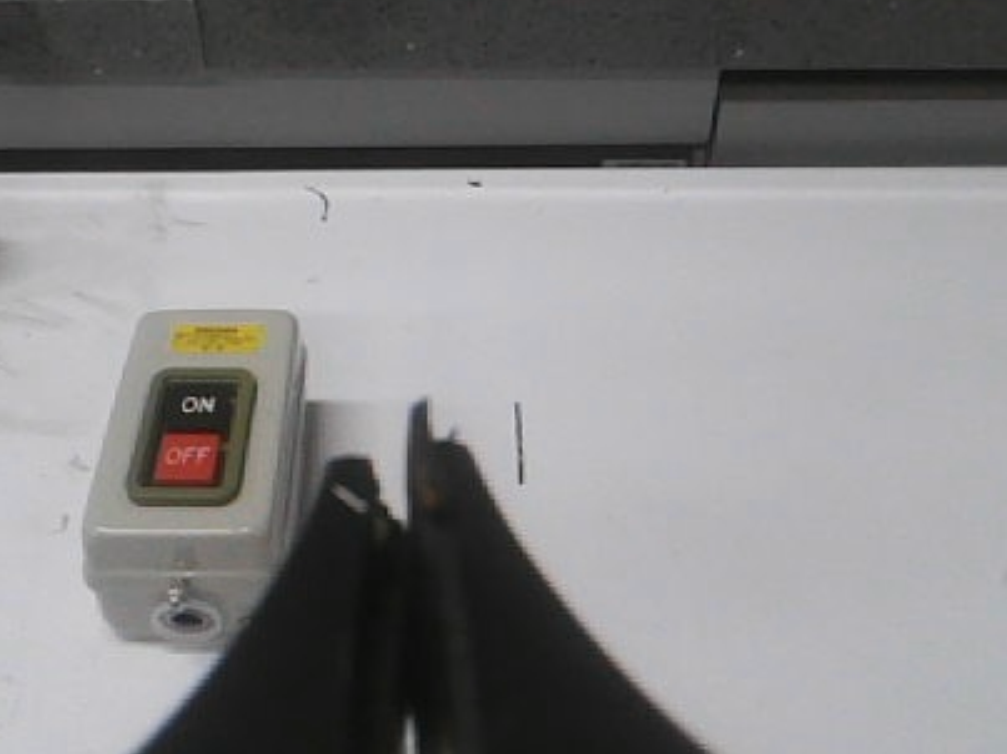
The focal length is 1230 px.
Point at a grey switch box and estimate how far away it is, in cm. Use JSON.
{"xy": [191, 520], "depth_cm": 34.6}
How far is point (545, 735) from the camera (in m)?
0.070
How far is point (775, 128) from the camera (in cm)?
55.1
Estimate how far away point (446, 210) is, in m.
0.536
